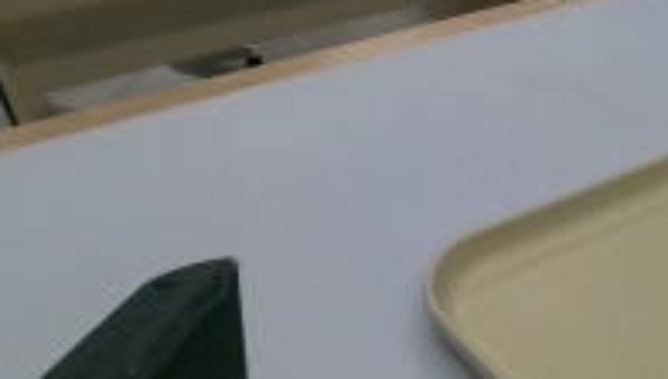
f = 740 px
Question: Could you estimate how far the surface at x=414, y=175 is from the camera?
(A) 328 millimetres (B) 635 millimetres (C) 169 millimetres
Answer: (A)

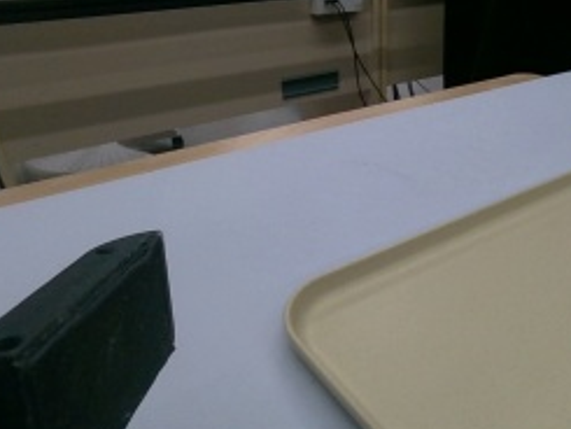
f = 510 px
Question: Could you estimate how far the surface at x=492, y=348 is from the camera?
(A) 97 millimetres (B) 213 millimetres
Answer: (B)

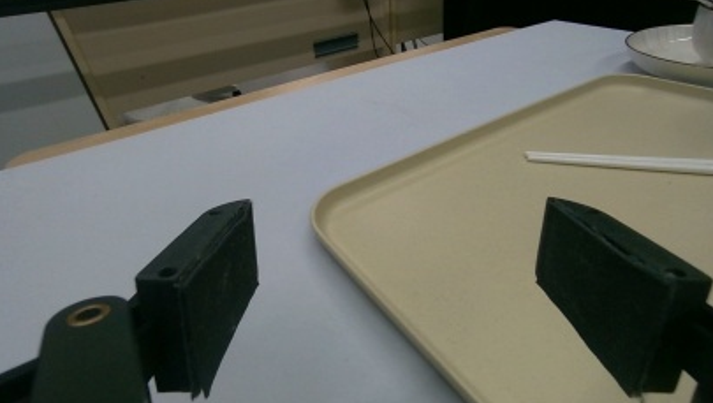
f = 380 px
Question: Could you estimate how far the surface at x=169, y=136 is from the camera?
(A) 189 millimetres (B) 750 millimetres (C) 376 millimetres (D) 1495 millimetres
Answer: (C)

